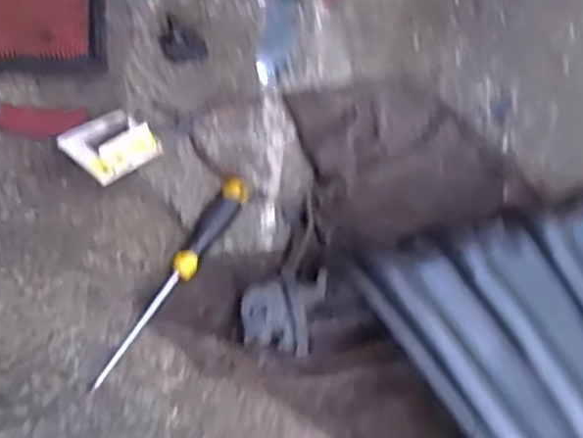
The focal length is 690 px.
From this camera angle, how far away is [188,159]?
73.9 centimetres

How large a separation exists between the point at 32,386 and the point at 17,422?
0.114 feet

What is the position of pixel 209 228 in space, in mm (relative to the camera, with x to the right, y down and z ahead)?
(-85, 10, 713)

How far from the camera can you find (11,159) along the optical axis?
2.364ft

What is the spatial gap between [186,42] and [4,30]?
0.651ft

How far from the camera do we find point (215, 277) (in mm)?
733

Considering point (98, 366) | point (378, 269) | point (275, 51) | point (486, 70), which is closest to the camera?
point (275, 51)

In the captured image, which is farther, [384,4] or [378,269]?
[384,4]

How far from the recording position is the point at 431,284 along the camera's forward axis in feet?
2.022

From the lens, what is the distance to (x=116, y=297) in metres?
0.700

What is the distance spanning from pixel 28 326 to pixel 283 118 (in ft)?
1.130

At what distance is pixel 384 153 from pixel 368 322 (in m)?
0.191

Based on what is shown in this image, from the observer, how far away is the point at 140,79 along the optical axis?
770 mm

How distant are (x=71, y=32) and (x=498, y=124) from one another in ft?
1.618

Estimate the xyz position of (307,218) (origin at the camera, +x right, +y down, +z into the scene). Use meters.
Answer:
(0.017, -0.001, 0.735)

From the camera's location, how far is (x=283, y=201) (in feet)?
2.474

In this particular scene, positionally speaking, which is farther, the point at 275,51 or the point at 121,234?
the point at 121,234

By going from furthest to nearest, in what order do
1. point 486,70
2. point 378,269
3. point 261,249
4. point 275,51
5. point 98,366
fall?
point 486,70, point 261,249, point 98,366, point 378,269, point 275,51

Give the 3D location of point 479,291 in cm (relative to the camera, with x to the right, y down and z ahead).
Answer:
(16.8, 6.5, 61.5)

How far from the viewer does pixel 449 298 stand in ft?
2.018

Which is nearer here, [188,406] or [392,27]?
[188,406]

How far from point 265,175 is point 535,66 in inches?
14.15

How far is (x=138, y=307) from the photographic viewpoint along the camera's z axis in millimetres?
698
